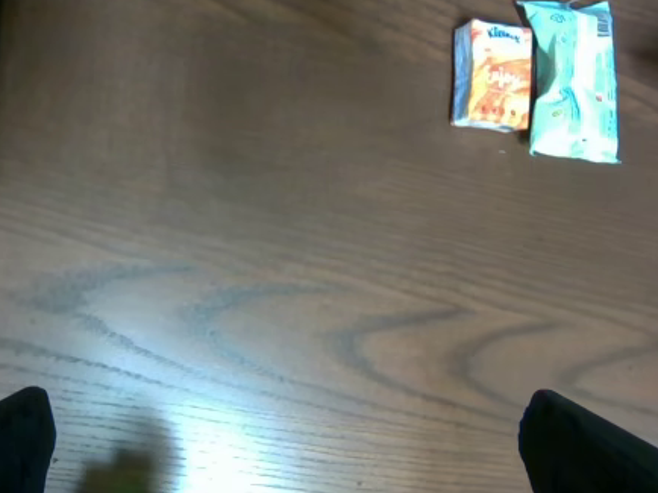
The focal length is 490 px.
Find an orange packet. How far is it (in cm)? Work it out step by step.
Location: (495, 46)
Edge pixels: (491, 127), (493, 23)
Apparent size = sqrt((493 - 491)^2 + (127 - 23)^2) = 104 px
Actual size: about 7.5 cm
Distance from the camera = focal length * actual size / apparent size = 490 * 7.5 / 104 = 35.3 cm
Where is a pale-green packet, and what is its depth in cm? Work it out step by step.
Location: (575, 109)
Edge pixels: (565, 3), (576, 157)
Apparent size = sqrt((576 - 565)^2 + (157 - 3)^2) = 154 px
Actual size: about 12.4 cm
Distance from the camera = focal length * actual size / apparent size = 490 * 12.4 / 154 = 39.5 cm
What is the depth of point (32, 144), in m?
0.333
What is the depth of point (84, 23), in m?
0.336
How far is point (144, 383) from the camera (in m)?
0.349
